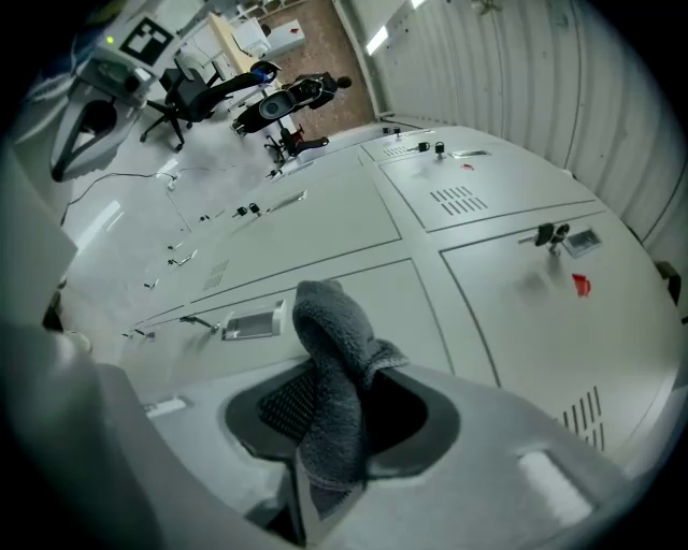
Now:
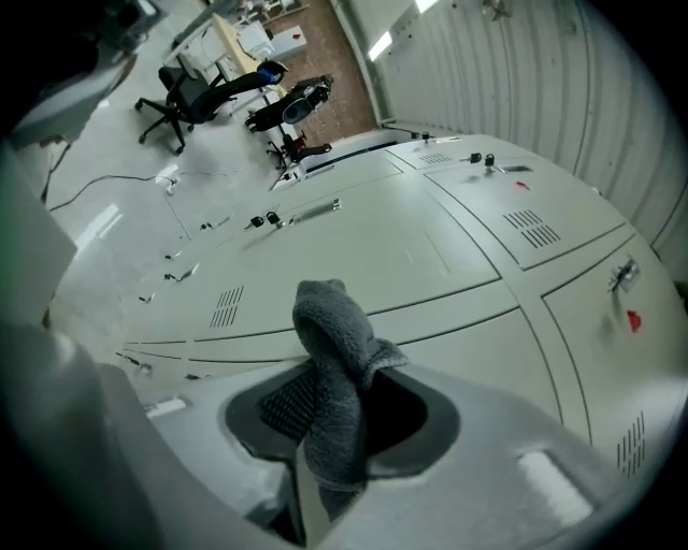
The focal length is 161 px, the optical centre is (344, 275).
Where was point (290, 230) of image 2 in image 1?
[266, 217]
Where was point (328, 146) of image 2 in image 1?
[325, 140]
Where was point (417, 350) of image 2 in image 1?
hidden
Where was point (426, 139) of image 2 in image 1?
[398, 133]
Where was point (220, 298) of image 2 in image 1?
[211, 271]
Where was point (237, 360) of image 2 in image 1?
[216, 307]
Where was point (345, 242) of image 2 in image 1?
[298, 222]
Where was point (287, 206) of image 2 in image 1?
[269, 198]
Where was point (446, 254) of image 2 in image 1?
[363, 225]
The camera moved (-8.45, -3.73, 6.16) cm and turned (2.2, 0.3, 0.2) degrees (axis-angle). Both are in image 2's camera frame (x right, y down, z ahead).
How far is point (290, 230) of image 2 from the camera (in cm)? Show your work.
Match in image 1: (266, 217)
Lens distortion: too large to triangulate
Depth ≈ 29.1 cm
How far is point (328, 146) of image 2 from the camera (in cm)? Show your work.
Match in image 1: (325, 140)
Lens distortion: too large to triangulate
Depth ≈ 279.6 cm
